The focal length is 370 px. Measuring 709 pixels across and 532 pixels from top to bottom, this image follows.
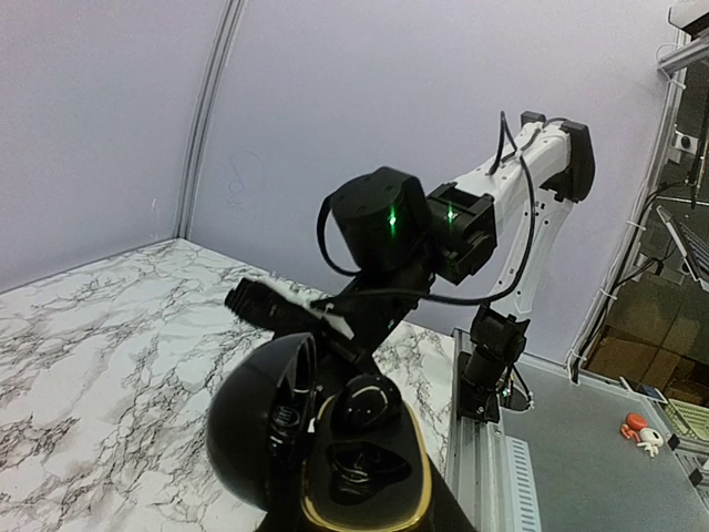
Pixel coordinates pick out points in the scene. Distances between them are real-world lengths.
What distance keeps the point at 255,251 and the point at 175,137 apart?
342 mm

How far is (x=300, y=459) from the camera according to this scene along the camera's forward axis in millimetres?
67

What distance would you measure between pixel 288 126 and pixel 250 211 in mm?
220

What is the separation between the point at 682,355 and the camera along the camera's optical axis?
83.30 inches

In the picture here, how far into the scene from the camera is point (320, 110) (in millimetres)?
763

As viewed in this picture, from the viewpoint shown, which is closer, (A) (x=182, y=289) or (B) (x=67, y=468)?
(B) (x=67, y=468)

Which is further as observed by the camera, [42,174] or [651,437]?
[651,437]

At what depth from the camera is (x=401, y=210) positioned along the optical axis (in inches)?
10.79

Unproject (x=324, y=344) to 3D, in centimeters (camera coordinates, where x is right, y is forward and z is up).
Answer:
(-2.8, 27.3, -5.2)

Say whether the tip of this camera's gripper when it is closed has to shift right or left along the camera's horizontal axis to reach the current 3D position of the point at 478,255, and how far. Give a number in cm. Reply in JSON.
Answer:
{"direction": "right", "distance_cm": 10.4}

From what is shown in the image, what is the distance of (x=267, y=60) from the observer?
76.0 cm

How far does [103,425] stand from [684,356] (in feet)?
11.007

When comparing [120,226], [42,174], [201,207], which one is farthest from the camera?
[201,207]

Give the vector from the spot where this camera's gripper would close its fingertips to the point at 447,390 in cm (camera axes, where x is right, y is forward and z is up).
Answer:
(13.4, 46.9, -13.1)

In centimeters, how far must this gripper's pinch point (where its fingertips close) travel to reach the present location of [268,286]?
15.0

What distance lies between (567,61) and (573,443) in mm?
719

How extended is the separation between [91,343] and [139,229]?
0.423 meters

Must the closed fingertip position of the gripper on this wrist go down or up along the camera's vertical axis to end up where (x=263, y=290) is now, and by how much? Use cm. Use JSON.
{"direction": "up", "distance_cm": 4.3}

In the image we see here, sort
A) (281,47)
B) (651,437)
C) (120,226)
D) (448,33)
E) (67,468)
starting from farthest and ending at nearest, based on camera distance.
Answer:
1. (281,47)
2. (120,226)
3. (448,33)
4. (651,437)
5. (67,468)

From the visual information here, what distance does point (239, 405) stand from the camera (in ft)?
0.214

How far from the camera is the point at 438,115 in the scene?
706 millimetres

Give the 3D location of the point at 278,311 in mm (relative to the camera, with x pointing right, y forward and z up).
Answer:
(-51, 226, -24)

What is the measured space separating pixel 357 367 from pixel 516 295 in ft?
1.145

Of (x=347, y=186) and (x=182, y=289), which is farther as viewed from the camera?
(x=182, y=289)

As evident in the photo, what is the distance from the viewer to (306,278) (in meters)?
0.868

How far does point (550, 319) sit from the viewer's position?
746 millimetres

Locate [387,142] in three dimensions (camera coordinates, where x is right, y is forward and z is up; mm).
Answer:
(54, 747, 273)
